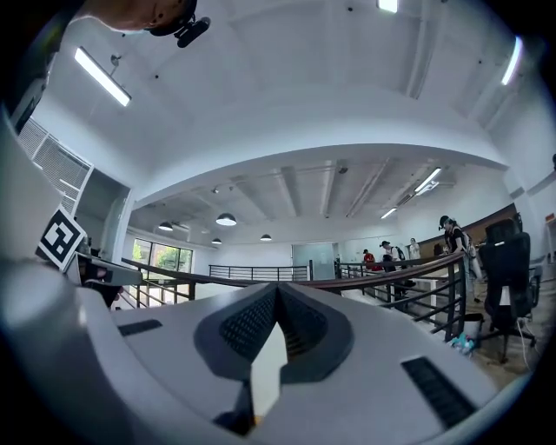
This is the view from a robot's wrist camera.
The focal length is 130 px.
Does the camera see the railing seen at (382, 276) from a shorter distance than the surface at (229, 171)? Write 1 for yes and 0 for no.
1

